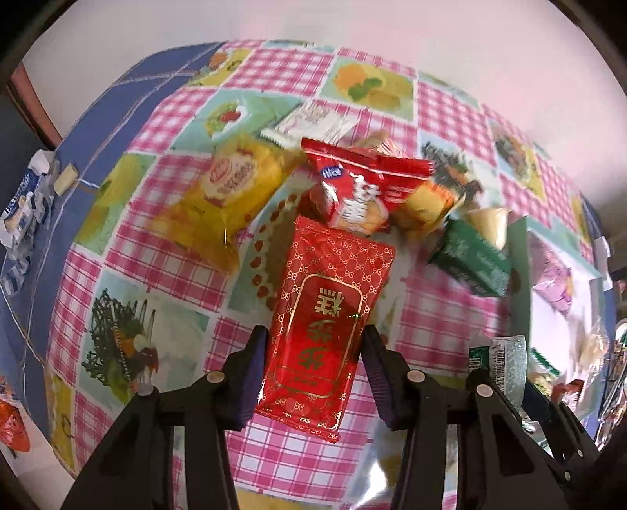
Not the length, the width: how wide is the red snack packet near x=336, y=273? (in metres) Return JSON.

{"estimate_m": 0.044}

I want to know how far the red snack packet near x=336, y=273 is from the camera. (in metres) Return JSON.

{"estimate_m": 0.120}

